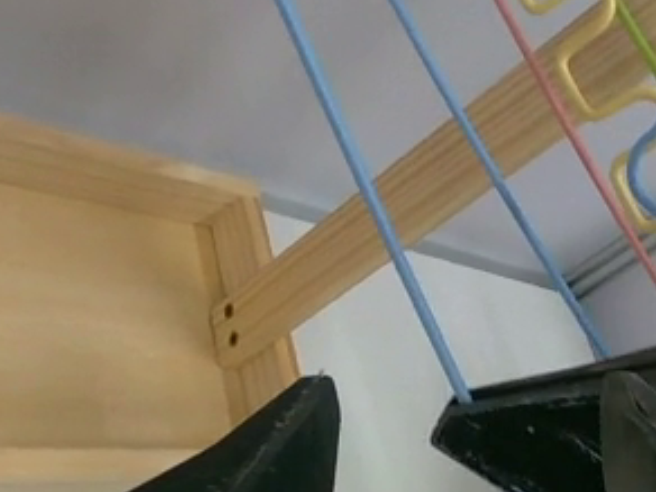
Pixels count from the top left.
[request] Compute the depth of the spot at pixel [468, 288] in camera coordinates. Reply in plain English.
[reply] That's 90.3 cm.
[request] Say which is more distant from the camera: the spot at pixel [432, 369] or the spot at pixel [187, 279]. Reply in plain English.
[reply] The spot at pixel [432, 369] sits farther back.
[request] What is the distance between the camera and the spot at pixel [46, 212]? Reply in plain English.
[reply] 62.0 cm.
